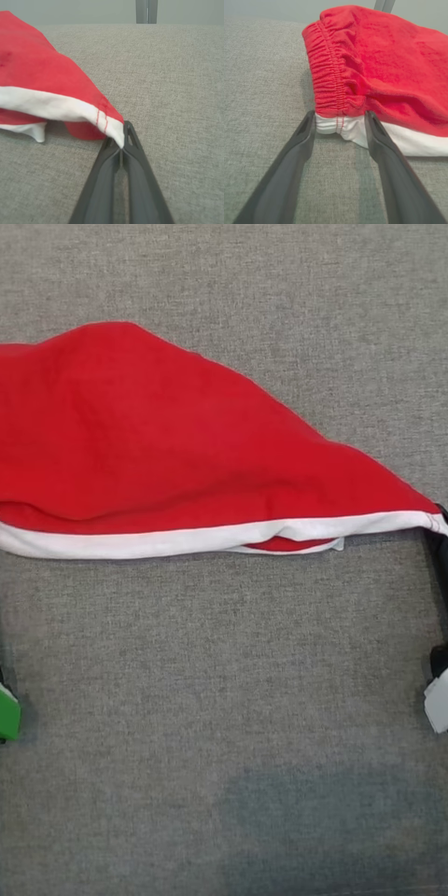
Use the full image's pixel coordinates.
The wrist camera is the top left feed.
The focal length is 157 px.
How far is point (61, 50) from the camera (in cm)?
19.9
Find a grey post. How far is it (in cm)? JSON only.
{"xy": [146, 11], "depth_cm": 49.2}
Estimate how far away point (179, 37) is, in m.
0.190
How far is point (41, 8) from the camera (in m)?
0.579
